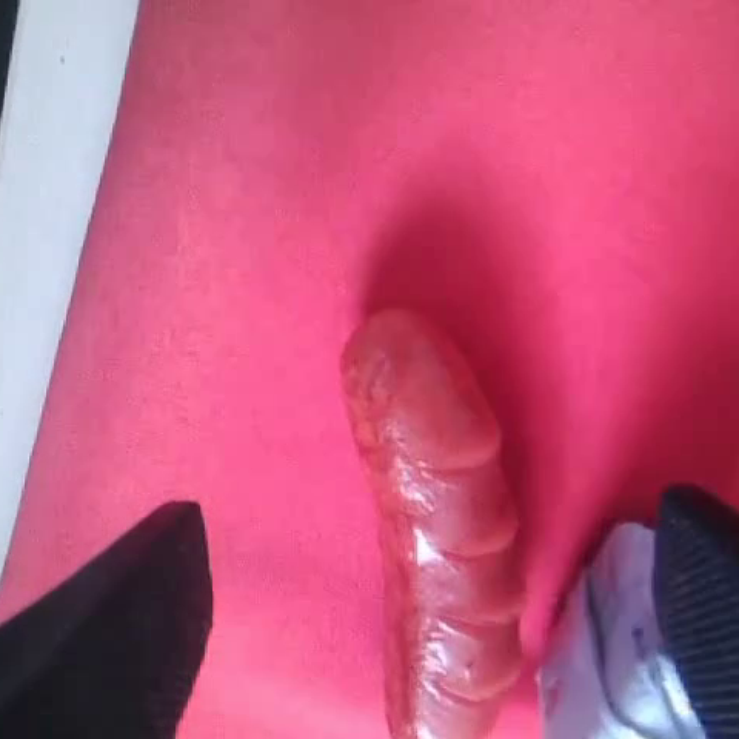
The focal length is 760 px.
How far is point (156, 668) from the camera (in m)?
0.07
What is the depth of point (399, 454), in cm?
13.6
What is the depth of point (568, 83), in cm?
13.8
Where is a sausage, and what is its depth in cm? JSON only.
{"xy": [430, 524], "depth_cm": 13.8}
